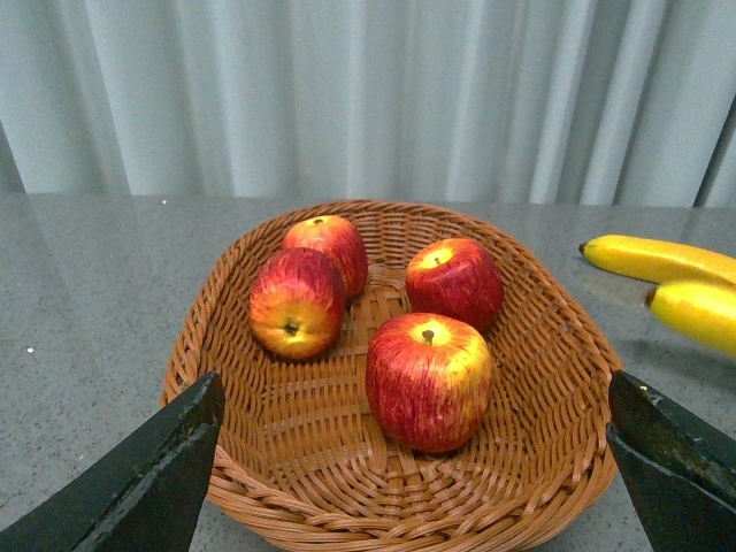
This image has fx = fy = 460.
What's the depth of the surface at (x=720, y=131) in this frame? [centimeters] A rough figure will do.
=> 60 cm or so.
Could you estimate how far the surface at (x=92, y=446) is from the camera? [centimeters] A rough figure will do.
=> Approximately 27 cm.
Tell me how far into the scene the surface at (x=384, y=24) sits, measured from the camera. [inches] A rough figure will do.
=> About 22 in.
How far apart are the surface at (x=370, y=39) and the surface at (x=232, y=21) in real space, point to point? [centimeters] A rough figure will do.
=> Approximately 17 cm.
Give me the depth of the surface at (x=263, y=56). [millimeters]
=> 583 mm, roughly.
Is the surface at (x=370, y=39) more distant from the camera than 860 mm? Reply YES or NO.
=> NO.
